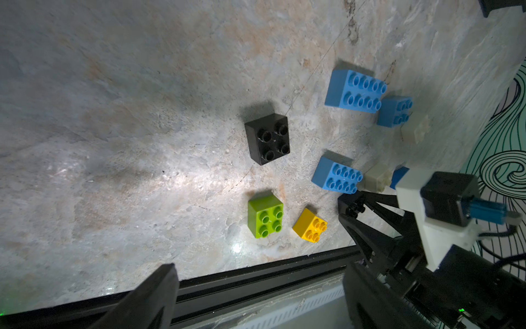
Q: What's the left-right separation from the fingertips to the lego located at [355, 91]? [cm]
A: right by 9.4 cm
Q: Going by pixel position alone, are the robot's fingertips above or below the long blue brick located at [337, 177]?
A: below
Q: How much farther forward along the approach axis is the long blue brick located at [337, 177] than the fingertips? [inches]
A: 5.0 in
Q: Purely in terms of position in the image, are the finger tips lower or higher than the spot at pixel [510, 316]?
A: higher
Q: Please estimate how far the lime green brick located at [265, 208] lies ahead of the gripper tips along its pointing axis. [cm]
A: 8.1 cm
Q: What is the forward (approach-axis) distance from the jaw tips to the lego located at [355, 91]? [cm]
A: 13.1 cm
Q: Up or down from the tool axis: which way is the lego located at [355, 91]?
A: up
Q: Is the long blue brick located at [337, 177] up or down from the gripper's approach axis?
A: down
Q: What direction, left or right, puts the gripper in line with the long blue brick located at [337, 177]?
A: right
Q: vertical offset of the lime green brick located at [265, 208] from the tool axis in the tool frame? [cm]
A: down by 2.6 cm
